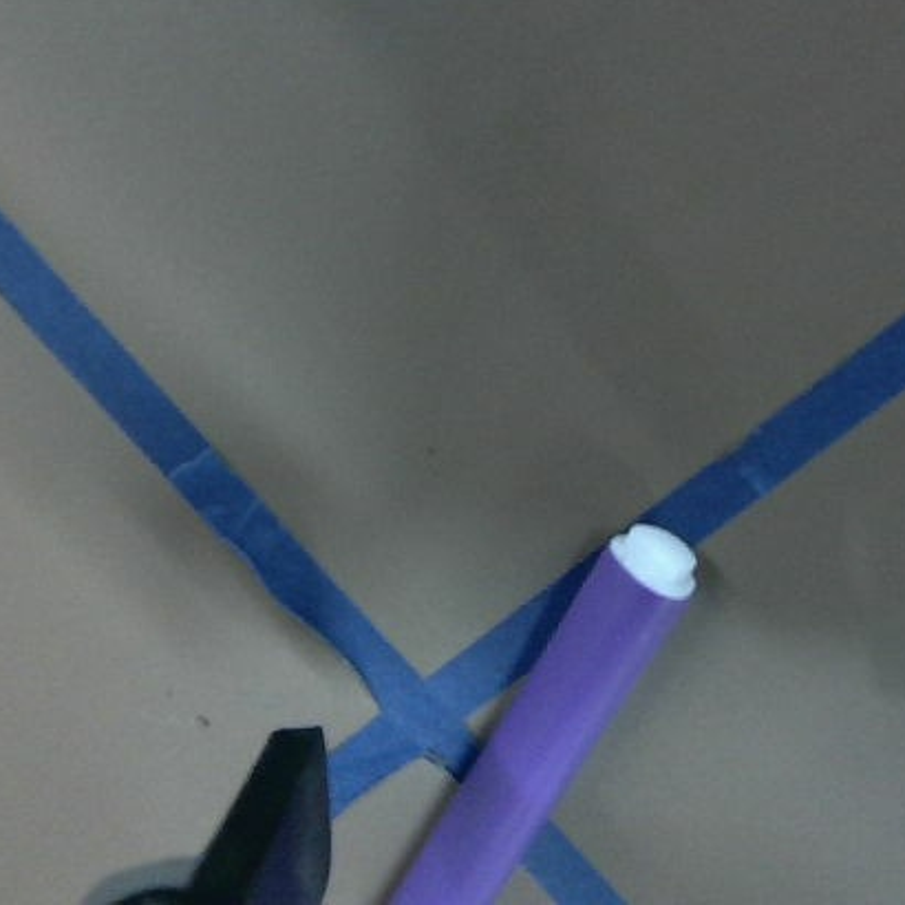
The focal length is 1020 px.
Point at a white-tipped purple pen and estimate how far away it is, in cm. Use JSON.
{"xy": [632, 597], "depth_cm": 16.0}
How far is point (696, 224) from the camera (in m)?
0.16
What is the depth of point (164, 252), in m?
0.17
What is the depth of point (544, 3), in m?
0.15
